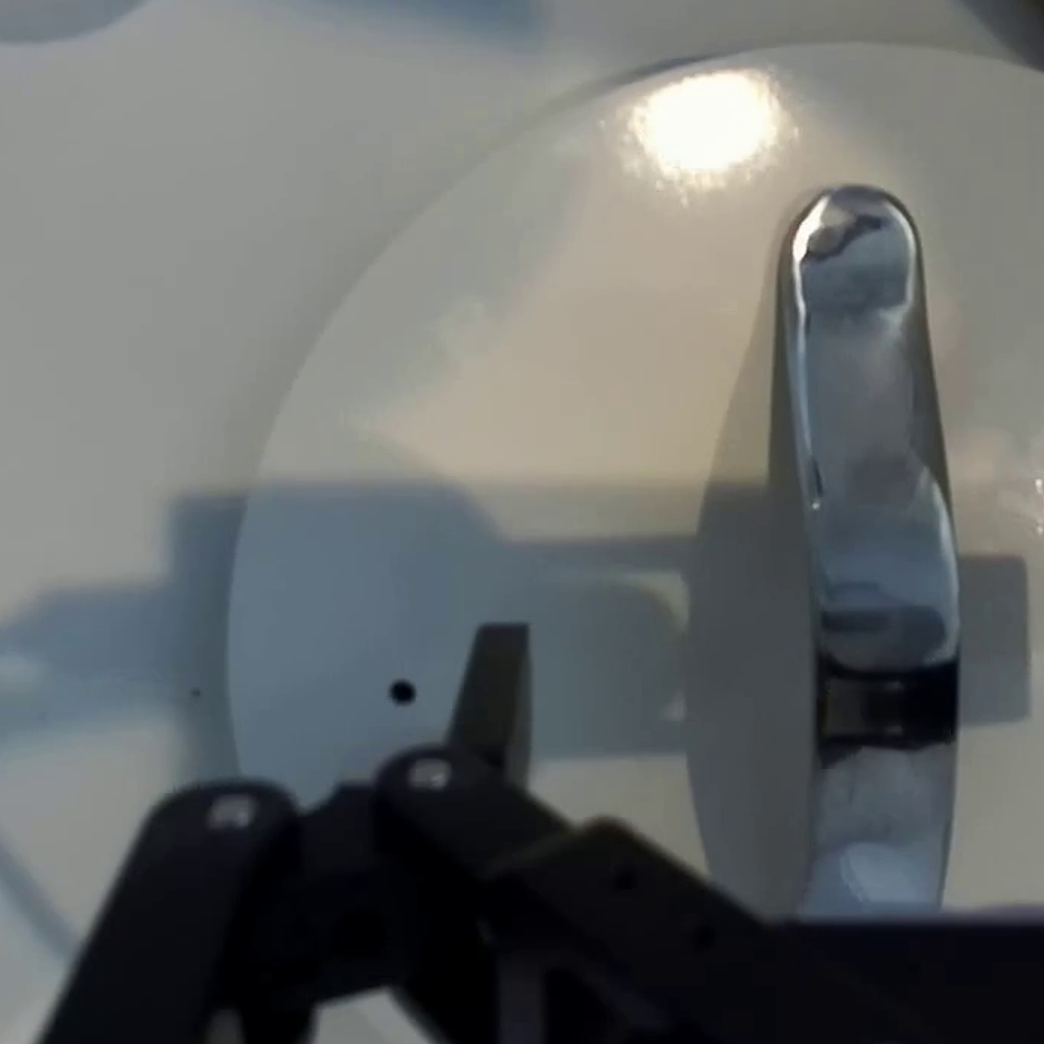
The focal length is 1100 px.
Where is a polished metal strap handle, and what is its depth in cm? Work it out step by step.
Location: (873, 452)
Opposite edges: (804, 553), (954, 545)
Span in pixels = sqrt((954 - 804)^2 + (553 - 545)^2) = 150 px
Physical span ≈ 2.2 cm
Distance from the camera = focal length * physical span / span in pixels = 1100 * 2.2 / 150 = 16.1 cm
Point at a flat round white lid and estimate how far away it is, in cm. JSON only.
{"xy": [609, 404], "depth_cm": 18.2}
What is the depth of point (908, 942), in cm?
9.3
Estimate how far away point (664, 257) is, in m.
0.178
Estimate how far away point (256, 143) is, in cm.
18.4
